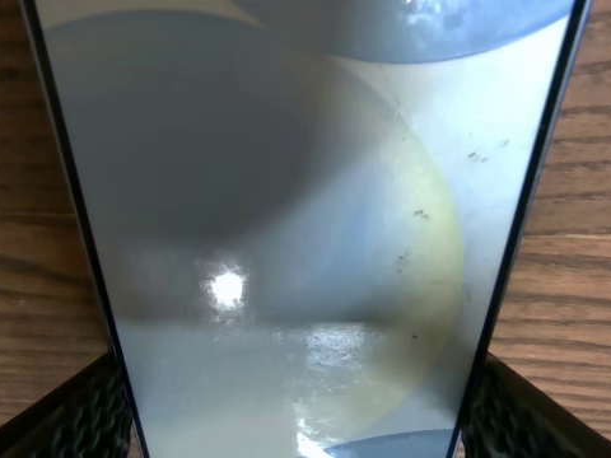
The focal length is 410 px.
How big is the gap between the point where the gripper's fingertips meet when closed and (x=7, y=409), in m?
0.070

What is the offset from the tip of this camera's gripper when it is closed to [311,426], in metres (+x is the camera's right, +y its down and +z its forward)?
(0.008, 0.012, 0.001)

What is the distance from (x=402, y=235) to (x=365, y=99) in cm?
2.6

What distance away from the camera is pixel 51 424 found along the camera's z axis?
6.6cm

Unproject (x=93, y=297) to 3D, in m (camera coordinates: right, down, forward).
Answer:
(-0.045, 0.014, 0.084)

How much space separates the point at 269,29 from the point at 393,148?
0.090 ft

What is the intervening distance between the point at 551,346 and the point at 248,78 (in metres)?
0.088

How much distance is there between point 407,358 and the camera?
8.9cm

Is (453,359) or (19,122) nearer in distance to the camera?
(19,122)

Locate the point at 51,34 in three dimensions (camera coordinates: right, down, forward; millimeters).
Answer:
(-38, -29, 60)

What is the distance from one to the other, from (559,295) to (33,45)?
0.354 ft

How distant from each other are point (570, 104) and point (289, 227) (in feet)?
0.169

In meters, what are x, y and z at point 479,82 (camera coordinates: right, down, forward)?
(0.027, -0.023, 0.067)

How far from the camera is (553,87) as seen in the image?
68 mm

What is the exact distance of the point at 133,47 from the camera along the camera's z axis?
0.202ft

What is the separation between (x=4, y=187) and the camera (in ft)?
0.238

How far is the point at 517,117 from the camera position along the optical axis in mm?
70

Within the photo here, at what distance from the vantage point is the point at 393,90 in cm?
6.6

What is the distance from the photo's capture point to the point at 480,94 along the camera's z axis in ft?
0.222

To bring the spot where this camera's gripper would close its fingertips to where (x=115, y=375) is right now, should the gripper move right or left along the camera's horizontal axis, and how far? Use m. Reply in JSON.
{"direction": "left", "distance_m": 0.035}

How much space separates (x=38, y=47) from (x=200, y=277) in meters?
0.046

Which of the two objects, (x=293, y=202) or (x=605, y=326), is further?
(x=605, y=326)

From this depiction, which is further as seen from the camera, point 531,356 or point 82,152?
point 531,356

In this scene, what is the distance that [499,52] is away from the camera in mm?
65
